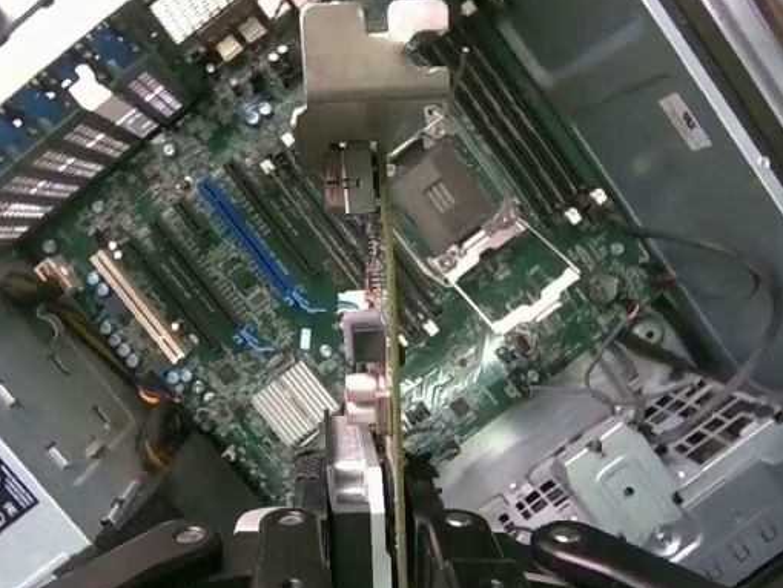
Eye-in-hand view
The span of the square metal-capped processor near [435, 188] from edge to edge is 5 cm.
